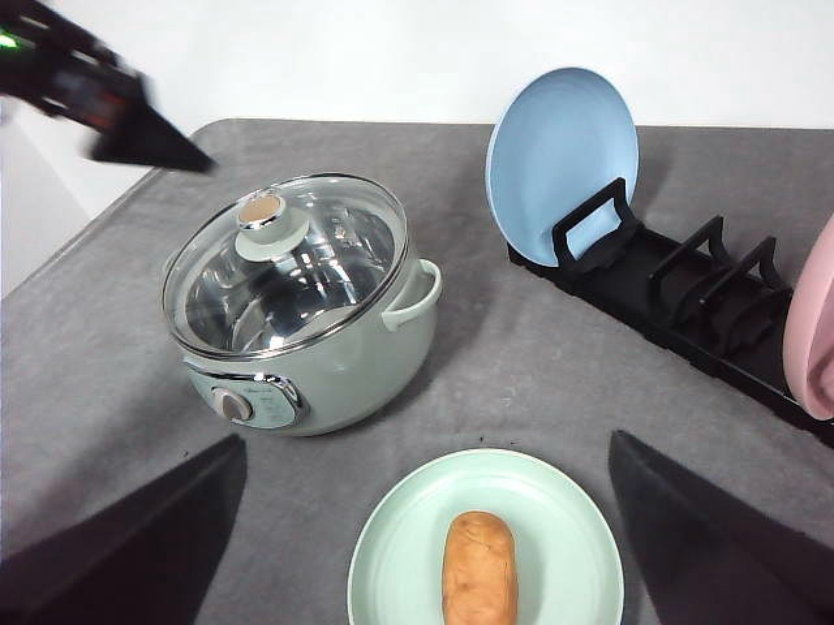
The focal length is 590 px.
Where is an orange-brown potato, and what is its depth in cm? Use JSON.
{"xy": [478, 559], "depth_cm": 40.9}
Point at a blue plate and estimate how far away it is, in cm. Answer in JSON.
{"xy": [563, 139], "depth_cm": 62.3}
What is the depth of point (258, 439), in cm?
59.1
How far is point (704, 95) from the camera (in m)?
0.768
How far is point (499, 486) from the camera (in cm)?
49.0
